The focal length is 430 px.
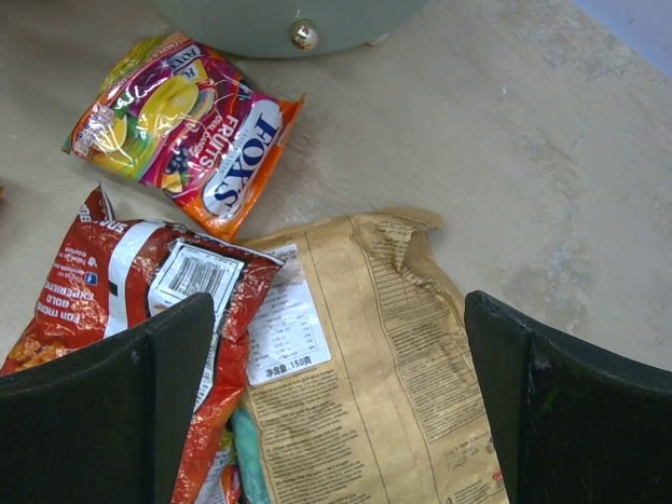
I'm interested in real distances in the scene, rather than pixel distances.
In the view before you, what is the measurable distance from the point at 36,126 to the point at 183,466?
0.948 ft

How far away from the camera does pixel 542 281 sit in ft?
1.259

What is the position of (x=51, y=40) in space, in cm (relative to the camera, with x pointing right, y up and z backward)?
(-24.0, 17.8, -35.7)

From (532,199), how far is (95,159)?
375mm

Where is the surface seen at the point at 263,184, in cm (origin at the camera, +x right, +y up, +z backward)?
(-5.5, 5.2, -32.5)

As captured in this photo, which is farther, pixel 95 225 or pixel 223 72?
pixel 223 72

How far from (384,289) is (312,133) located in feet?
0.521

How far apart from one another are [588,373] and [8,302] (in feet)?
1.239

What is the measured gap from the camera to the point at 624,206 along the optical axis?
0.413 meters

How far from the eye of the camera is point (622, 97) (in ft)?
1.436

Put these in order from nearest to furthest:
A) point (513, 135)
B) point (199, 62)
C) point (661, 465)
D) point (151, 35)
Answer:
point (661, 465)
point (199, 62)
point (151, 35)
point (513, 135)

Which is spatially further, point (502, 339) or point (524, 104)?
point (524, 104)

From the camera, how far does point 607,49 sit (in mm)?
447

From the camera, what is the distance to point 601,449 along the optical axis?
0.071 metres

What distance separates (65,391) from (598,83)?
1.723 feet

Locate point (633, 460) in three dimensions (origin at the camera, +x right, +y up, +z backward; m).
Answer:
(0.046, -0.032, -0.063)

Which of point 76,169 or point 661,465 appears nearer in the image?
point 661,465

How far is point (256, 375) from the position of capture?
291 millimetres

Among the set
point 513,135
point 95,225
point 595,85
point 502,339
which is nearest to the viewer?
point 502,339

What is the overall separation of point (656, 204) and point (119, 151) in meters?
0.497

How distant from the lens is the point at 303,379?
0.286 metres

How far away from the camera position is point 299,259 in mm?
306

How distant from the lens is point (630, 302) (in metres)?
0.394
